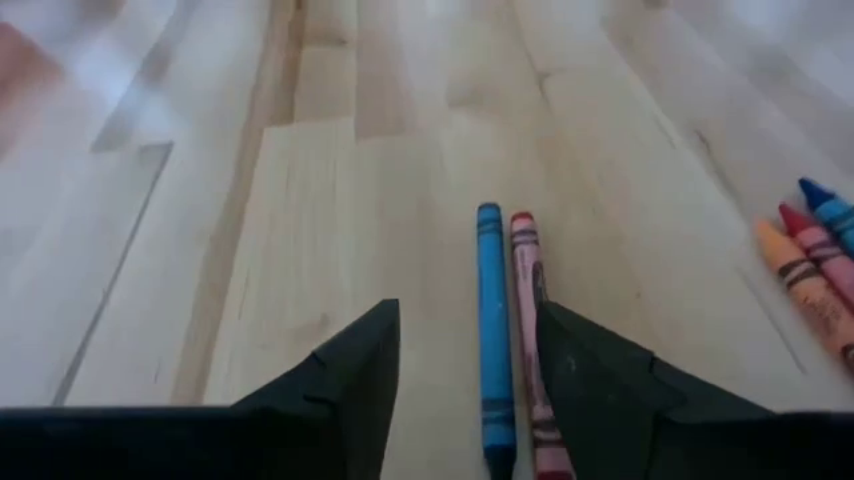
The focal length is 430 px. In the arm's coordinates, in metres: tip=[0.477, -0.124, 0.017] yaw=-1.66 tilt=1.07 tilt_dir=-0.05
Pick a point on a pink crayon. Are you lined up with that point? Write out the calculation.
Pink crayon: pixel (547, 452)
Spot straight below the gripper: (471, 355)
Error right in the picture ≈ 0.017 m
Error up in the picture ≈ -0.028 m
Picture right, in the arm's axes = (cos(yaw), sin(yaw)) = (cos(-1.66), sin(-1.66)) = (-0.089, -0.996)
Picture up, in the arm's axes = (-sin(yaw), cos(yaw)) = (0.996, -0.089)
Move = error right · picture right + error up · picture up = 0.017 · (-0.089, -0.996) + (-0.028) · (0.996, -0.089) = (-0.029, -0.014) m
New position = tip + move = (0.477, -0.124) + (-0.029, -0.014) = (0.448, -0.138) m
Distance to move = √((-0.029)² + (-0.014)²) = 0.032 m
Lined up (within 0.02 m)? 0.032 ≥ 0.02, so no
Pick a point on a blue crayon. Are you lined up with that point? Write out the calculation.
Blue crayon: pixel (497, 375)
Spot straight below the gripper: (471, 355)
Error right in the picture ≈ 0.007 m
Error up in the picture ≈ -0.008 m
Picture right, in the arm's axes = (cos(yaw), sin(yaw)) = (cos(-1.66), sin(-1.66)) = (-0.089, -0.996)
Picture up, in the arm's axes = (-sin(yaw), cos(yaw)) = (0.996, -0.089)
Move = error right · picture right + error up · picture up = 0.007 · (-0.089, -0.996) + (-0.008) · (0.996, -0.089) = (-0.009, -0.006) m
New position = tip + move = (0.477, -0.124) + (-0.009, -0.006) = (0.468, -0.130) m
Distance to move = √((-0.009)² + (-0.006)²) = 0.011 m
Lined up (within 0.02 m)? 0.011 < 0.02, so yes
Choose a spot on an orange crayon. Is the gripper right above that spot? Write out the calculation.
Orange crayon: pixel (829, 318)
Spot straight below the gripper: (471, 355)
Error right in the picture ≈ 0.098 m
Error up in the picture ≈ 0.004 m
Picture right, in the arm's axes = (cos(yaw), sin(yaw)) = (cos(-1.66), sin(-1.66)) = (-0.089, -0.996)
Picture up, in the arm's axes = (-sin(yaw), cos(yaw)) = (0.996, -0.089)
Move = error right · picture right + error up · picture up = 0.098 · (-0.089, -0.996) + 0.004 · (0.996, -0.089) = (-0.005, -0.098) m
New position = tip + move = (0.477, -0.124) + (-0.005, -0.098) = (0.472, -0.222) m
Distance to move = √((-0.005)² + (-0.098)²) = 0.098 m
Lined up (within 0.02 m)? 0.098 ≥ 0.02, so no
